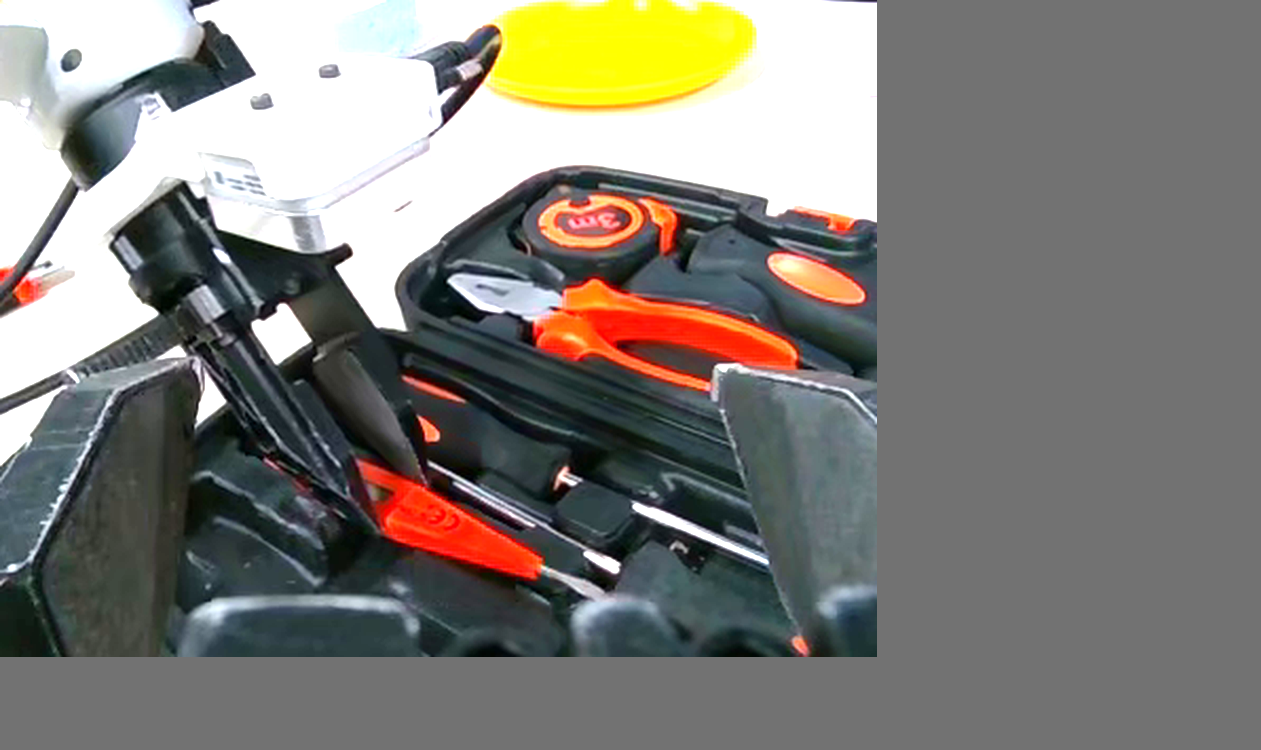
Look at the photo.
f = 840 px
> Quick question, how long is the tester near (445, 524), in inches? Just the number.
2.1
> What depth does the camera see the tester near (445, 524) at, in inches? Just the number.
9.3
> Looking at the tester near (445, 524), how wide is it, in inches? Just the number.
0.6
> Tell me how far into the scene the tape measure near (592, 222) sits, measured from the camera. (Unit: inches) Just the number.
13.4
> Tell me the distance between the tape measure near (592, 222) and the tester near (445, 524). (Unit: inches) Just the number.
6.3
